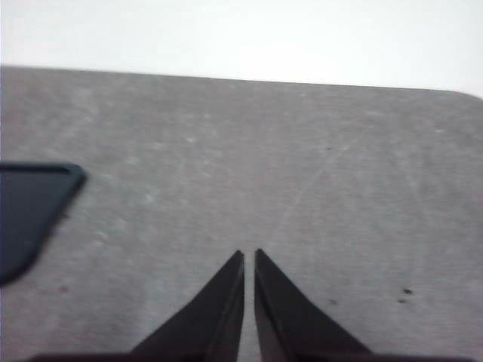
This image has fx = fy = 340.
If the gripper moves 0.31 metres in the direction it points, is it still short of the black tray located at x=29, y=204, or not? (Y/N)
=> N.
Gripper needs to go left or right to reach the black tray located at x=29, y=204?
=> It's left for the black tray located at x=29, y=204.
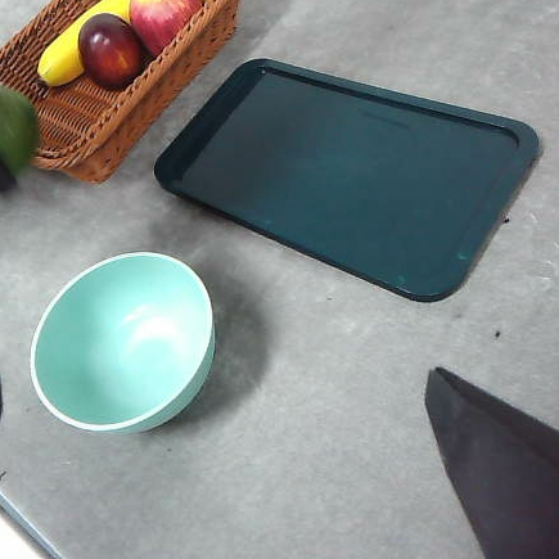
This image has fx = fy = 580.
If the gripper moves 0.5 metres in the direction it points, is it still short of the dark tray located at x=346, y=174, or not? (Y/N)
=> N.
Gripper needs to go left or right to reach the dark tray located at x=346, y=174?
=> It's right for the dark tray located at x=346, y=174.
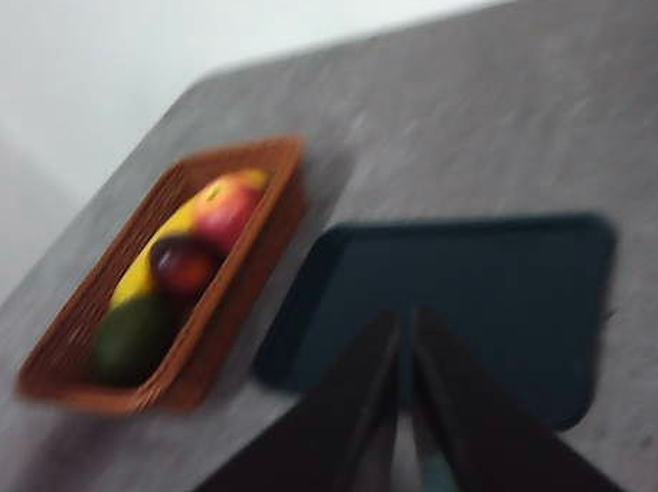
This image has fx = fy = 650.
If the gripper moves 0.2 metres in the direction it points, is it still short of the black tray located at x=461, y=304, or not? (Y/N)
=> Y.
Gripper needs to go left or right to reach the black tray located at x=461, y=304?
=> It's right for the black tray located at x=461, y=304.
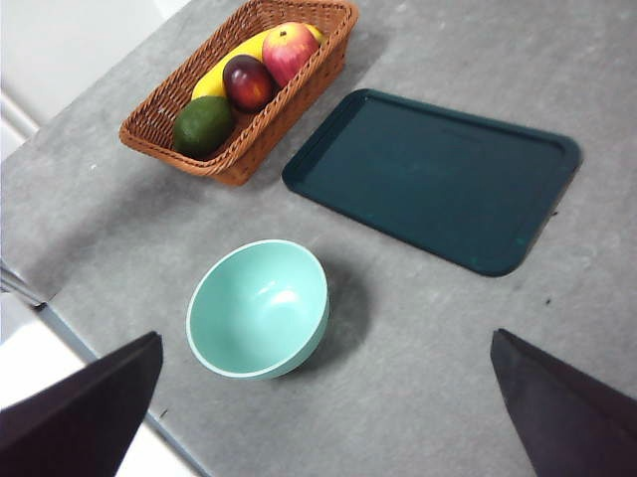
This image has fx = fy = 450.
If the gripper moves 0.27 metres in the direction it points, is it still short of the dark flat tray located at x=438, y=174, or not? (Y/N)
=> Y.
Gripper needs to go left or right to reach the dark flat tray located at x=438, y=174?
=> It's right for the dark flat tray located at x=438, y=174.
